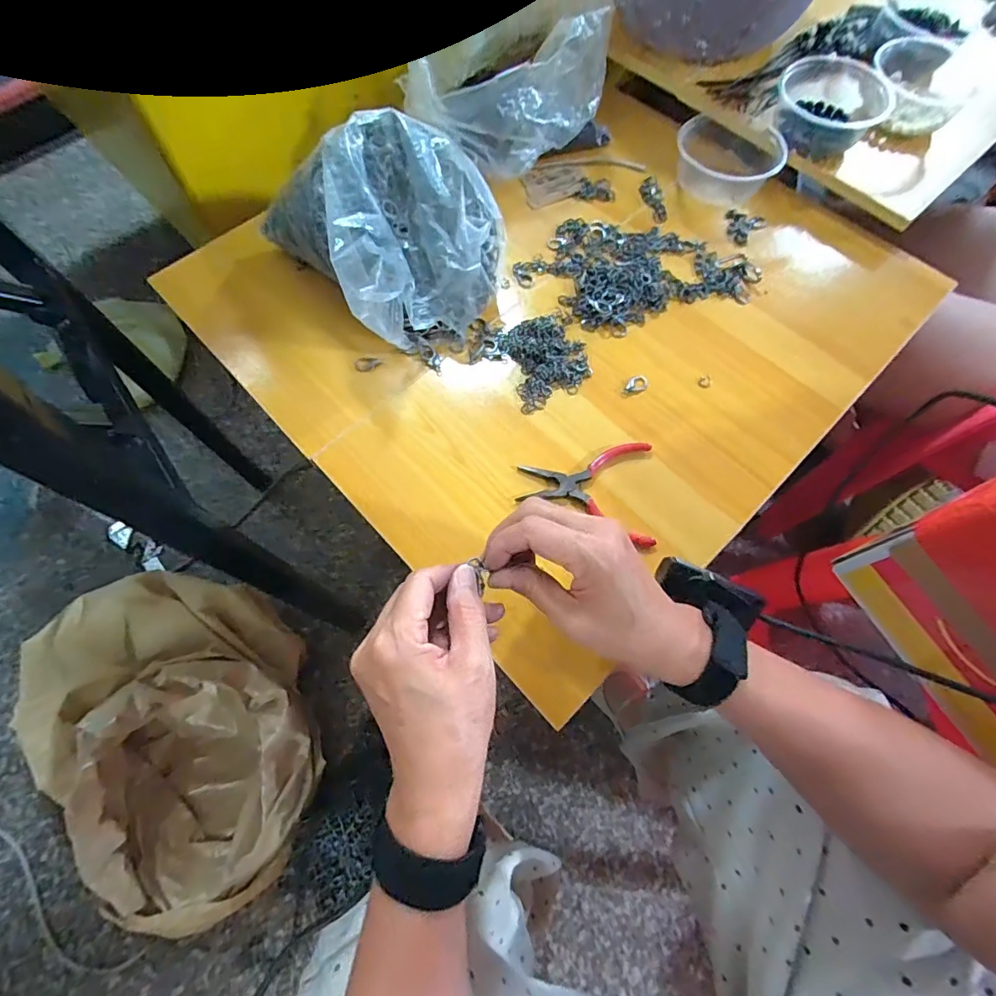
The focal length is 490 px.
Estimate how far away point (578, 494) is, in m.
0.40
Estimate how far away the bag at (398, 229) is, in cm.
44.9
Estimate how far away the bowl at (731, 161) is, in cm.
53.7
